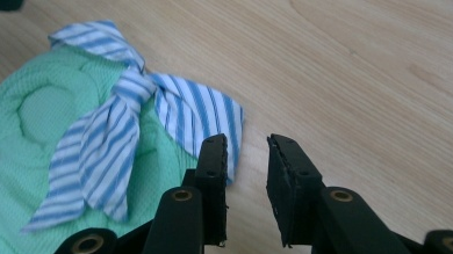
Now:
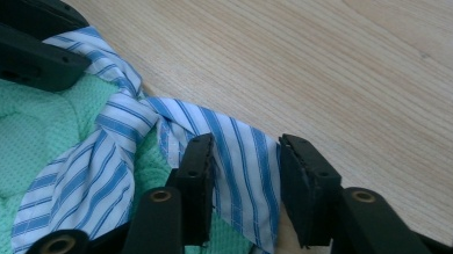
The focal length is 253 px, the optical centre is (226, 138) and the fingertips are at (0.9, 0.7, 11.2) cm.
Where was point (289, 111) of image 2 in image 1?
[252, 89]
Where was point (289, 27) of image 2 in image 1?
[257, 29]
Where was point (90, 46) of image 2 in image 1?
[103, 33]
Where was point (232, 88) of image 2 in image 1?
[212, 72]
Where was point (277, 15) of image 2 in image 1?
[248, 20]
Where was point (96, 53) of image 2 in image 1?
[109, 39]
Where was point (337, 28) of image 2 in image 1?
[291, 31]
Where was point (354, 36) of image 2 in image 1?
[303, 37]
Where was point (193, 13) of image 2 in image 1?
[186, 17]
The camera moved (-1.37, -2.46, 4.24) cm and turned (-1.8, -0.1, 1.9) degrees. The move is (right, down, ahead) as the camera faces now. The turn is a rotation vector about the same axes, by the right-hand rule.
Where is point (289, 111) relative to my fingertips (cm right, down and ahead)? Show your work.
Same point in image 1: (252, 89)
Lens distortion: small
With the camera's turn undone = (252, 89) rotated by (1.8, 0.1, -1.9) degrees = (251, 80)
Parallax in x = 251 - 289 = -38 px
Pixels from centre = 251 - 226 = 25 px
Depth = (focal length * move right - pixels from centre * move ahead) / parallax = (253 * (-1.37) - 25 * 4.24) / (-38) = (-346.61 - 106) / (-38) = -452.61 / (-38) = 11.9 cm
Right of the camera = (x - centre x) * depth / focal length = (289 - 226) * 11.9 / 253 = 3.0 cm
Down from the camera = (y - centre y) * depth / focal length = (111 - 138) * 11.9 / 253 = -1.3 cm
From the fingertips = (right, down, depth) - fingertips = (3.0, -1.3, 11.9) - (0.9, 0.7, 11.2) = (2.1, -2.0, 0.7) cm
Between the fingers? maybe
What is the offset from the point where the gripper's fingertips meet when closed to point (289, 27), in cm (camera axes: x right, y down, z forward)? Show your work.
Same point in image 1: (257, 29)
Lens distortion: small
With the camera's turn undone = (257, 29) rotated by (1.8, 0.1, -1.9) degrees = (254, 18)
Parallax in x = 254 - 289 = -35 px
Pixels from centre = 254 - 226 = 28 px
Depth = (focal length * move right - pixels from centre * move ahead) / parallax = (253 * (-1.37) - 28 * 4.24) / (-35) = (-346.61 - 118.72) / (-35) = -465.33 / (-35) = 13.3 cm
Right of the camera = (x - centre x) * depth / focal length = (289 - 226) * 13.3 / 253 = 3.3 cm
Down from the camera = (y - centre y) * depth / focal length = (27 - 138) * 13.3 / 253 = -5.8 cm
From the fingertips = (right, down, depth) - fingertips = (3.3, -5.8, 13.3) - (0.9, 0.7, 11.2) = (2.4, -6.5, 2.1) cm
Between the fingers? no
